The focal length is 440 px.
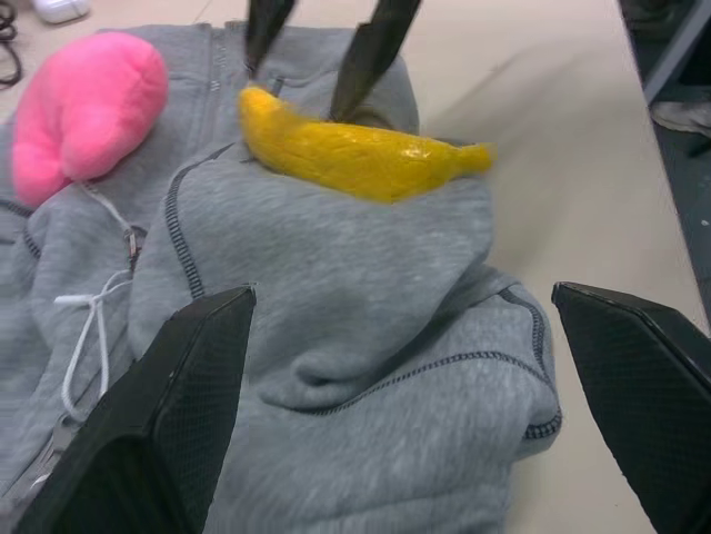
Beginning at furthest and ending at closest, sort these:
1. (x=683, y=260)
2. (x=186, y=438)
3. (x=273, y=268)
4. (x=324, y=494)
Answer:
1. (x=683, y=260)
2. (x=273, y=268)
3. (x=324, y=494)
4. (x=186, y=438)

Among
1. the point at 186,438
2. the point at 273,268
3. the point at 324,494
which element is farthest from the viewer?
the point at 273,268

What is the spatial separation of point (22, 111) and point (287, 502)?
0.254 m

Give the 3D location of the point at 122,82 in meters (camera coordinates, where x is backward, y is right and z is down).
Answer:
(-0.229, -0.123, -0.099)

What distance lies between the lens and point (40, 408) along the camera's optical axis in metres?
0.161

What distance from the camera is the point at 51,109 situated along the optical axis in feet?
0.749

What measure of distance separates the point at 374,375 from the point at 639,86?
346mm

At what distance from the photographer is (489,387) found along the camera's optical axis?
0.130 metres

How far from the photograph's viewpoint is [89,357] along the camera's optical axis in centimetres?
17.1

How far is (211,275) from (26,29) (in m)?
0.399

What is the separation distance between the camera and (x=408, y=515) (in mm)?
117

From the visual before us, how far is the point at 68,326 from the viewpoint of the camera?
0.181 meters

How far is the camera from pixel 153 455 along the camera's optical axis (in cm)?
5.7

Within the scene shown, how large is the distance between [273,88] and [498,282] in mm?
220

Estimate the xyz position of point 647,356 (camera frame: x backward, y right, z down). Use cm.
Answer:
(-7.0, 4.7, 1.4)

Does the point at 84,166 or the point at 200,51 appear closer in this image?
the point at 84,166

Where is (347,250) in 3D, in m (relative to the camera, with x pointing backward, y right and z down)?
(-0.168, -0.003, -0.007)

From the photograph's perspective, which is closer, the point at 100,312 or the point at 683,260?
the point at 100,312

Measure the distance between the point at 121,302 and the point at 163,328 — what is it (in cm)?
13.5

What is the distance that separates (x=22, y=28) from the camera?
1.315 ft

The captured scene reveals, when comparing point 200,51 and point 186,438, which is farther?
point 200,51

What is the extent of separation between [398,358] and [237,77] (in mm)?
260

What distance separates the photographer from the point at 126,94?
22.9 cm
